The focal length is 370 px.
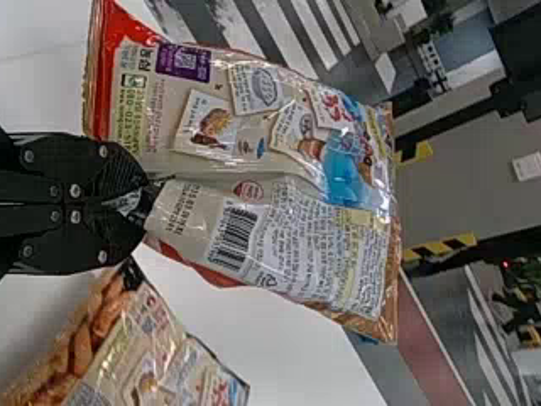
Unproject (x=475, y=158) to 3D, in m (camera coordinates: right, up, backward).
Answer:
(1.058, 0.232, -1.905)

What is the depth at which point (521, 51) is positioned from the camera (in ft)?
3.658

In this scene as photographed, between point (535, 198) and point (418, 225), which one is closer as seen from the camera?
point (535, 198)

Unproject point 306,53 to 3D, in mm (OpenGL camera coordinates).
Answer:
(332, 1381, -3379)

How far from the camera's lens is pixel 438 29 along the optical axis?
1197.1 centimetres

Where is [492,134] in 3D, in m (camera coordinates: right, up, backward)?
(1.096, 0.339, -1.823)

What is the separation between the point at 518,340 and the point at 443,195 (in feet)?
22.254

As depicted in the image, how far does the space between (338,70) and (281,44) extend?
135.0 cm

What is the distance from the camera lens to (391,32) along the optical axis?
19.123 feet

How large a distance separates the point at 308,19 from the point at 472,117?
10.309 ft

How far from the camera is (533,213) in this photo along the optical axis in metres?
1.957

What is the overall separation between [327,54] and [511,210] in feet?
8.590

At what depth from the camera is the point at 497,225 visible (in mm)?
2047

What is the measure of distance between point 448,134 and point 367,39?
15.060ft

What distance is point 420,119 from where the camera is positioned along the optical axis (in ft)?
6.936

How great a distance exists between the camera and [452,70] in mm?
12329

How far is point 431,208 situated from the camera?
2118mm

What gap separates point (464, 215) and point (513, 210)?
23.5 centimetres

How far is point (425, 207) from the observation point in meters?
2.129
